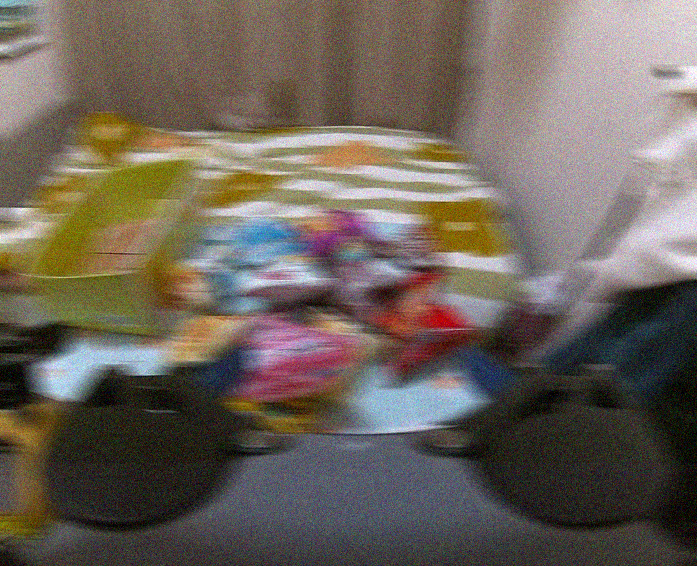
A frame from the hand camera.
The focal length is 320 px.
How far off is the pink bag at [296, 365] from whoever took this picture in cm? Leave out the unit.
25.5
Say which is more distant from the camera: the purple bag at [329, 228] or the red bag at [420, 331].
purple bag
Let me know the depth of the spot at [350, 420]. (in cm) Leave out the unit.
32.9
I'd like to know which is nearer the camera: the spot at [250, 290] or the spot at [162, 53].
spot at [250, 290]
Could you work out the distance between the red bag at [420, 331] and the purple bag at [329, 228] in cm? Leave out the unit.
19.6
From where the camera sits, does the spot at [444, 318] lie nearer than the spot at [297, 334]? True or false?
false
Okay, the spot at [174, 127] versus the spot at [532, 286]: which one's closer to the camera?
spot at [532, 286]
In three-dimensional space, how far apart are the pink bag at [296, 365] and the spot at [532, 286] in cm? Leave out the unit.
86.5
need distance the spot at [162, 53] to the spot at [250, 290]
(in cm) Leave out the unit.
155.7
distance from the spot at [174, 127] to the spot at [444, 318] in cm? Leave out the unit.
174.7
